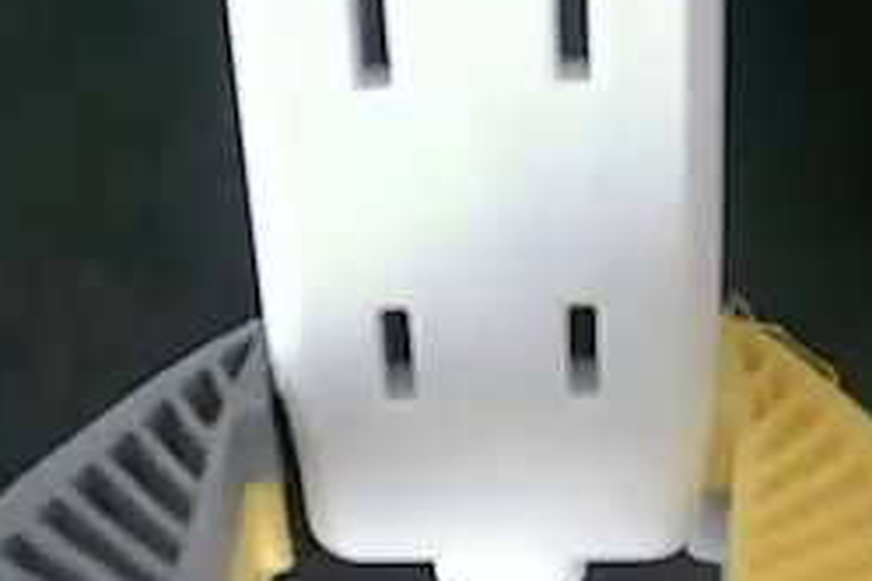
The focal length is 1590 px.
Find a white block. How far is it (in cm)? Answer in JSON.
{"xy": [474, 5], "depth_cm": 10.6}
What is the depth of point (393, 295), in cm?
11.5
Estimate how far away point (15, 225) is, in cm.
17.9
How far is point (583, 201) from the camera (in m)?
0.110
